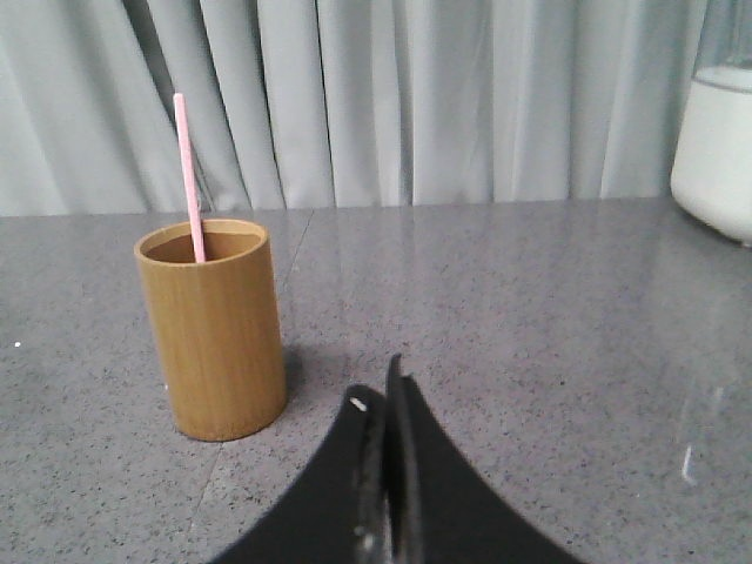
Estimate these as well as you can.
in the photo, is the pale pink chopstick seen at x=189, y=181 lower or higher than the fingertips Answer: higher
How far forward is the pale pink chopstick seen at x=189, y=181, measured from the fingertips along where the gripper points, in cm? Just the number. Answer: 29.6
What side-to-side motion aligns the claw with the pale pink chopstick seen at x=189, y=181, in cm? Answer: 13.1 left
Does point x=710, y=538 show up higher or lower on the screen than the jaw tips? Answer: lower
